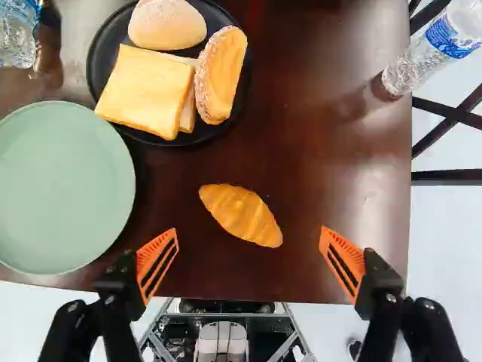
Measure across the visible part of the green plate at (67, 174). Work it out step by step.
Actual size ~ 25.0 cm
Edge pixels: (67, 102), (67, 272)
Size in the image = 272 - 102 = 170 px
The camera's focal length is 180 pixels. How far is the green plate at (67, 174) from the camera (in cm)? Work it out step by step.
Distance = focal length * actual size / size in the image = 180 * 25.0 / 170 = 26.5 cm
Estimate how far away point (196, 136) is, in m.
0.28
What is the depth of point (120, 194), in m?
0.27
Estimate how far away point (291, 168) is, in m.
0.30
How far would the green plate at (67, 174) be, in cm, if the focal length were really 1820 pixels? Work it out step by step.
Distance = focal length * actual size / size in the image = 1820 * 25.0 / 170 = 267.6 cm
